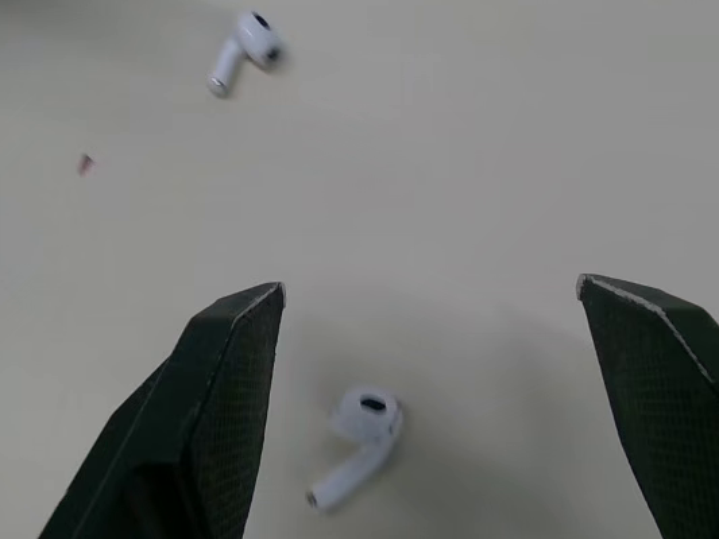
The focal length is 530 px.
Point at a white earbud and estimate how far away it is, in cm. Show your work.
Location: (368, 417)
Endpoints: (339, 503), (378, 388)
Size in the image = sqrt((378 - 339)**2 + (503 - 388)**2) = 121 px
Physical size ~ 2.8 cm
Distance = focal length * physical size / size in the image = 530 * 2.8 / 121 = 12.3 cm
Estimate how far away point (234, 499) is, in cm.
7.1
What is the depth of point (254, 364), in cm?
8.2
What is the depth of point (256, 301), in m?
0.09
